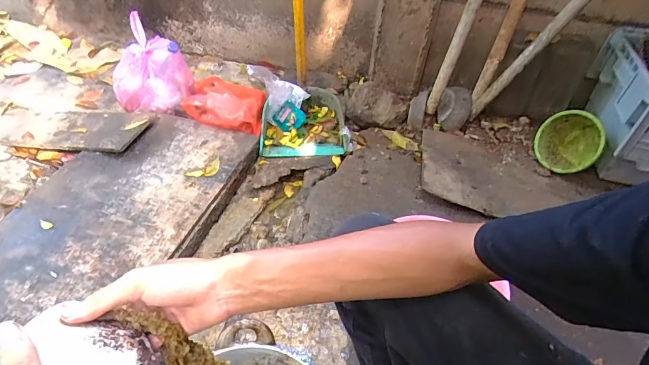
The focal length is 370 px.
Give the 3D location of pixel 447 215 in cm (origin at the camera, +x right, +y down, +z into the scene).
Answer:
(34.7, 9.3, 106.1)

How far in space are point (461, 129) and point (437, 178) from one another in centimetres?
33.5

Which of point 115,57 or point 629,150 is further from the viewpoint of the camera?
point 115,57

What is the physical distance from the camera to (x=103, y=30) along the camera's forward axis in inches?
65.02

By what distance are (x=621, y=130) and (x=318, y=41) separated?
1.051m

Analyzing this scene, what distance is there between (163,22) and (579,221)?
1.691 metres

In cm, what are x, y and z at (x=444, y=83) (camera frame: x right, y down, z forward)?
(40.2, -33.2, 125.3)

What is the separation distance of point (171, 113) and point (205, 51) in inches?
18.18

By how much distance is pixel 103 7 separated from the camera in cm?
156.9

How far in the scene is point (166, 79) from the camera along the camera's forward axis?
4.049 feet

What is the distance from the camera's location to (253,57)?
160.6 cm

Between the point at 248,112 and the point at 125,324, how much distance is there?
0.951m

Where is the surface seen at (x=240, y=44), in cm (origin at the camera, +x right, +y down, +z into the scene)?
(-34.9, -57.4, 156.2)

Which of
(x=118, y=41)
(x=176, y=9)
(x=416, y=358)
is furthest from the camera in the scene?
(x=118, y=41)

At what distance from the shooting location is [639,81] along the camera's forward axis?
1020mm

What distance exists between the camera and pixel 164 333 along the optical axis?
1.089 feet

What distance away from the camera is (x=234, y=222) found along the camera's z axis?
3.402 feet

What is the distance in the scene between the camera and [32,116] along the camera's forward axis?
131.4 centimetres

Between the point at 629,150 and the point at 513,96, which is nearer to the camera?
the point at 629,150

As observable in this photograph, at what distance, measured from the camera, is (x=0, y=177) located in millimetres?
1121

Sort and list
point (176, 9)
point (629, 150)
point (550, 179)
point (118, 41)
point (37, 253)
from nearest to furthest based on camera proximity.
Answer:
point (37, 253) < point (629, 150) < point (550, 179) < point (176, 9) < point (118, 41)

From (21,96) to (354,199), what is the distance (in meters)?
1.311

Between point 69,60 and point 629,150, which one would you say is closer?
point 629,150
